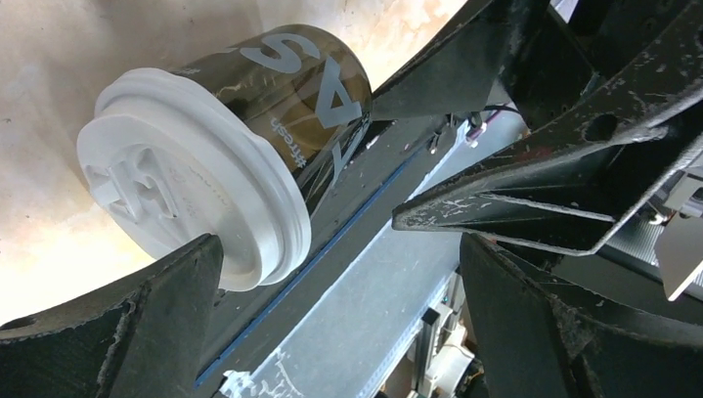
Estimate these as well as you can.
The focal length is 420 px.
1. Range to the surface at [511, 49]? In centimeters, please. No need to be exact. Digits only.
19
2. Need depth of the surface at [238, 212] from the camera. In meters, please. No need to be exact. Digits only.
0.12
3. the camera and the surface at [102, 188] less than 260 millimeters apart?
yes
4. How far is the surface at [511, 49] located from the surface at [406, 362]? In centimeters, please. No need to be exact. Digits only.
89
